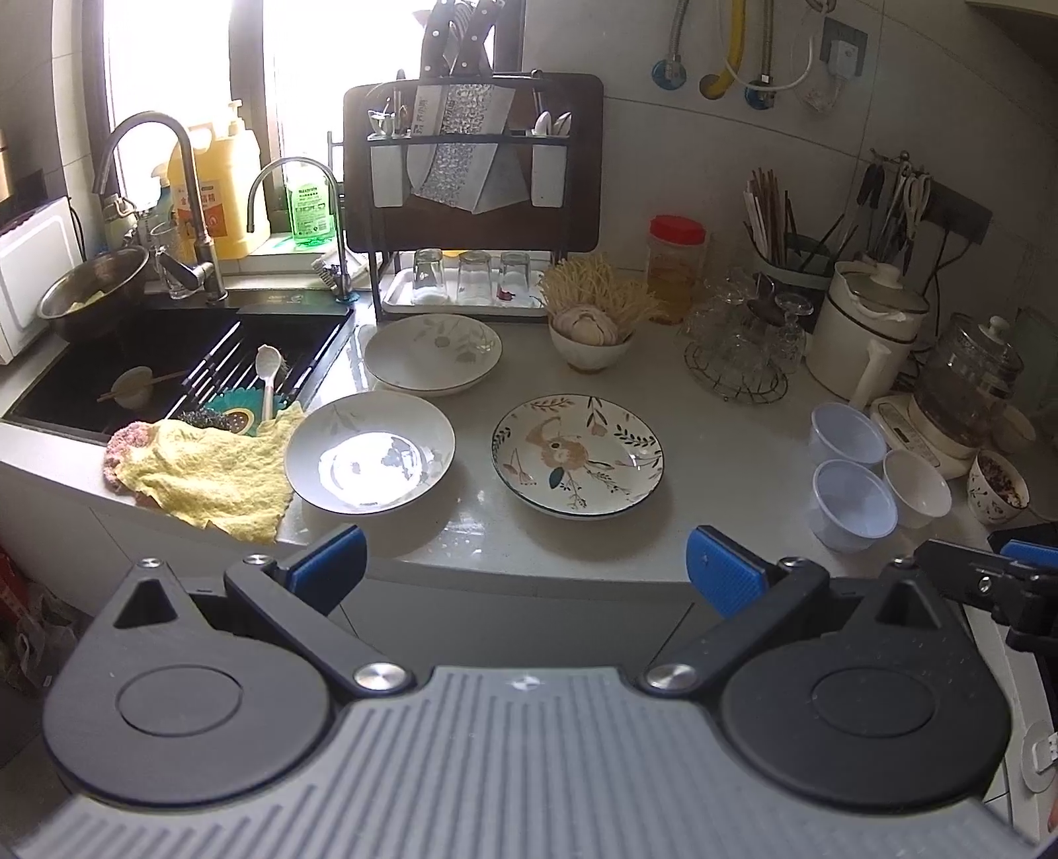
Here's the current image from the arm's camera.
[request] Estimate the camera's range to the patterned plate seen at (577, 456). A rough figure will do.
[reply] 0.54 metres
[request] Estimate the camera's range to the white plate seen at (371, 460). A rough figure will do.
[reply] 0.52 metres
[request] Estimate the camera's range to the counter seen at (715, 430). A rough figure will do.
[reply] 0.60 metres
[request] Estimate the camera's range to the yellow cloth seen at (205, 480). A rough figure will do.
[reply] 0.47 metres
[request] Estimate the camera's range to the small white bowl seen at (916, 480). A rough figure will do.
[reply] 0.51 metres
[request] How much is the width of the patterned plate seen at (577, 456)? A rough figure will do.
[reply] 0.18 metres
